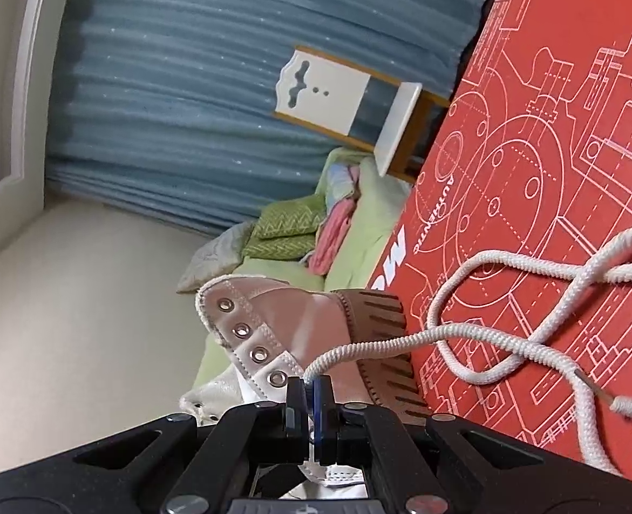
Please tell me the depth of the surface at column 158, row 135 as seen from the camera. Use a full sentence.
Seen from the camera, the surface at column 158, row 135 lies at a depth of 2.384 metres.
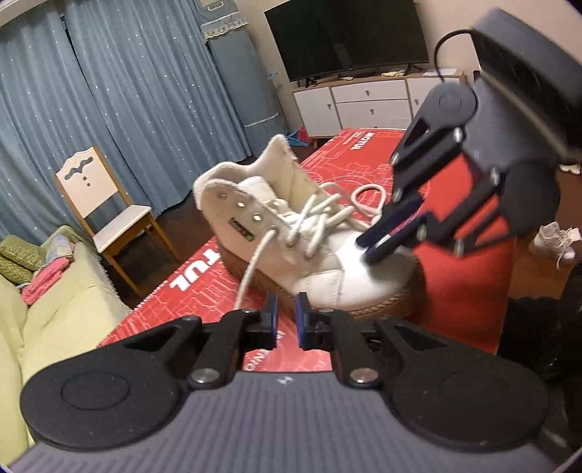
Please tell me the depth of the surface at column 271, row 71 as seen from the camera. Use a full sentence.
Seen from the camera, the surface at column 271, row 71 lies at a depth of 2.369 metres.
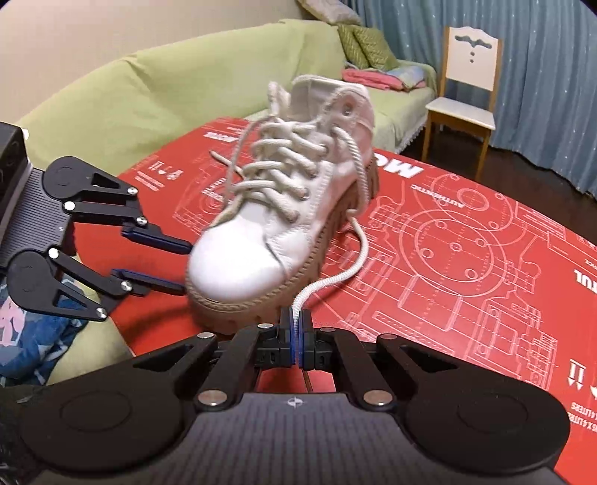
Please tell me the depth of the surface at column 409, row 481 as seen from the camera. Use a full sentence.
Seen from the camera, the surface at column 409, row 481 lies at a depth of 0.031 metres.
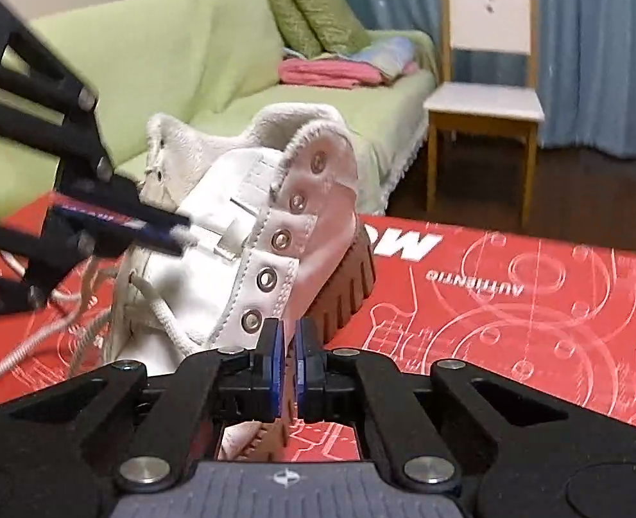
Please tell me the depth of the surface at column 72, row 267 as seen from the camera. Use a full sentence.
Seen from the camera, the surface at column 72, row 267 lies at a depth of 0.154 metres.
